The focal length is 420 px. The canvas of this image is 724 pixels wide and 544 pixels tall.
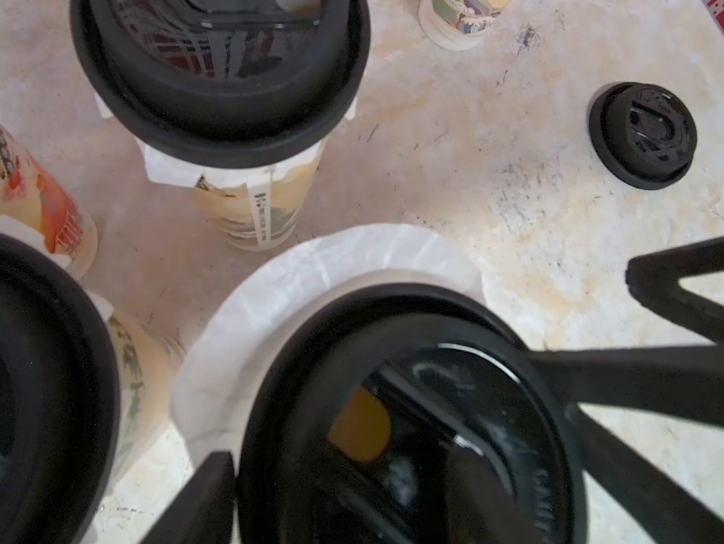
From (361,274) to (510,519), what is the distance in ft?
0.184

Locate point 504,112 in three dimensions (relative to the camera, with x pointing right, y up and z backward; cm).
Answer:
(11.6, 12.3, -34.3)

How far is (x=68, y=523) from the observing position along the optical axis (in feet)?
0.310

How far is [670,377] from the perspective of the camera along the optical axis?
8.7cm

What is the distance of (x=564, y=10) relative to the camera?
37.7 cm

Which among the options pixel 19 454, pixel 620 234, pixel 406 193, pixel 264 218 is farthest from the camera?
pixel 620 234

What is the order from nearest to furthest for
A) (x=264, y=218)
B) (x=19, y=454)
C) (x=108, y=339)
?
(x=19, y=454) < (x=108, y=339) < (x=264, y=218)

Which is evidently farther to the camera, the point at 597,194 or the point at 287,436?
the point at 597,194

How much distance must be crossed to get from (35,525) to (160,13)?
0.115 meters

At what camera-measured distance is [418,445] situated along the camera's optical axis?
9.5 centimetres

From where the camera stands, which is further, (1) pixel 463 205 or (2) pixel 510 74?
(2) pixel 510 74

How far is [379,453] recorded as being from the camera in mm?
93

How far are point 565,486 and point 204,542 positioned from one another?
0.254 feet

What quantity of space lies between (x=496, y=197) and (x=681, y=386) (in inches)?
10.14

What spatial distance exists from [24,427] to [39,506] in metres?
0.016

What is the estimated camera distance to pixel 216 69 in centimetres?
10.4

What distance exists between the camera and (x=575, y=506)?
101 millimetres

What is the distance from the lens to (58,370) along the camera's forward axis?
9.2 cm

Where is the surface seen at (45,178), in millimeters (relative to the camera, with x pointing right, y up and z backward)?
(-155, 43, -194)

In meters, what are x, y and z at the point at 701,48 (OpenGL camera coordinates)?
(0.319, 0.199, -0.401)

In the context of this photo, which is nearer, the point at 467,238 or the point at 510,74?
the point at 467,238

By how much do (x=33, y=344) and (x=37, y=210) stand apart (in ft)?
0.424

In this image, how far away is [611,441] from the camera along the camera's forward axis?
0.345ft
